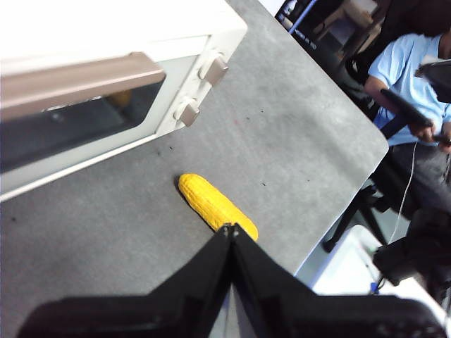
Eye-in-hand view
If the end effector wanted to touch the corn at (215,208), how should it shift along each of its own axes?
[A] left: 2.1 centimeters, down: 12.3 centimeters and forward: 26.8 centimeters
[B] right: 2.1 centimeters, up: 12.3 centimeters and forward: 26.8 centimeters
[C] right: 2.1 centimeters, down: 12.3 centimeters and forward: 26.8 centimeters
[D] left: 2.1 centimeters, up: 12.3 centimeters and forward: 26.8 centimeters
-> A
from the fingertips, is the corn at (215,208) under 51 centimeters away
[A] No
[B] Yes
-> B
